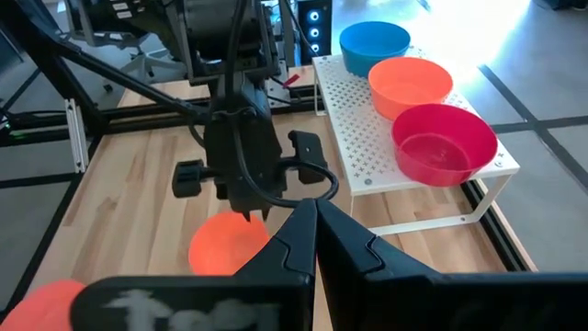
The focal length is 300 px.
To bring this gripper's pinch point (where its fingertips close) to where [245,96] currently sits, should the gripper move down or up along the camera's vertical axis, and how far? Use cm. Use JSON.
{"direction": "up", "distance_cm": 7.0}

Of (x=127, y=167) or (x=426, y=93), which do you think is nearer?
(x=426, y=93)

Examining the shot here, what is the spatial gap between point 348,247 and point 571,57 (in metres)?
2.999

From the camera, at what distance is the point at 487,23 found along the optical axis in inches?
101.43

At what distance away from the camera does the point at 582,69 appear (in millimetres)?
2046

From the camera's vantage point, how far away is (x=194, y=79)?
10.59 inches

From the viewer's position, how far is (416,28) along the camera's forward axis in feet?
8.577

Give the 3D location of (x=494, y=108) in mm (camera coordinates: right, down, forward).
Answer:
(1272, -346, 1863)

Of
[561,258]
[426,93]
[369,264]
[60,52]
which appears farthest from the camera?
[561,258]

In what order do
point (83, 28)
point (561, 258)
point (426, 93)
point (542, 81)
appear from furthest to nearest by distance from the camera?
1. point (542, 81)
2. point (83, 28)
3. point (561, 258)
4. point (426, 93)

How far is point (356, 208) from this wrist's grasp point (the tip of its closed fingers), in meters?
0.419

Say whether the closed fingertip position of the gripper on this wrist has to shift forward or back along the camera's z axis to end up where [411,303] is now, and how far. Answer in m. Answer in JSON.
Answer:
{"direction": "back", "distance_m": 0.066}

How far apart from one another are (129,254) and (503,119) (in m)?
2.053

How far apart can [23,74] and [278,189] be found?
3.389 metres

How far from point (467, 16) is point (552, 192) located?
6.485ft

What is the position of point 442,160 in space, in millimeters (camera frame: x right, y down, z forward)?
(196, -3, 390)

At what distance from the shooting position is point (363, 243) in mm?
72

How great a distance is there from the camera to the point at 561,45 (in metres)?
2.259

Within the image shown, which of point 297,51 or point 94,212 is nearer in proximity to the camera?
point 94,212

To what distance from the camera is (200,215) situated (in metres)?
0.528

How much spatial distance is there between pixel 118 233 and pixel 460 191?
1.969 feet

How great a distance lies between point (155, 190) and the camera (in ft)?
1.874

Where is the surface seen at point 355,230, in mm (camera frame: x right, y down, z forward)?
(17, 18, 79)

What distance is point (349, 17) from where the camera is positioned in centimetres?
288.0

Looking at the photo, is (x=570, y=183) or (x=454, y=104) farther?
(x=570, y=183)

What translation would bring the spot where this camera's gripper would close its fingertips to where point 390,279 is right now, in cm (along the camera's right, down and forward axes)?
(0.8, 0.3, -5.3)

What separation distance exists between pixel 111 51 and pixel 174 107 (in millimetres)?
2489
